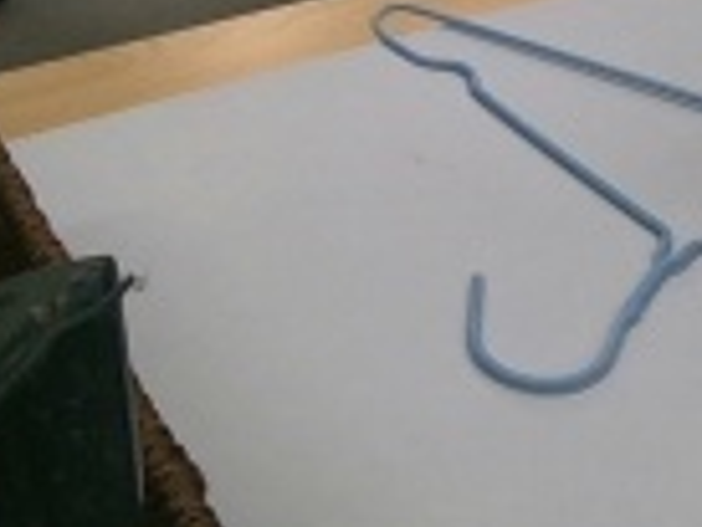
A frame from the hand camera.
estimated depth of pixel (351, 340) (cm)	36.9
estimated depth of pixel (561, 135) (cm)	46.1
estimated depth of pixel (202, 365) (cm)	36.3
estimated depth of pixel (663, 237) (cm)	40.2
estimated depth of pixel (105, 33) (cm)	181.9
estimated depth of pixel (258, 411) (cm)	34.5
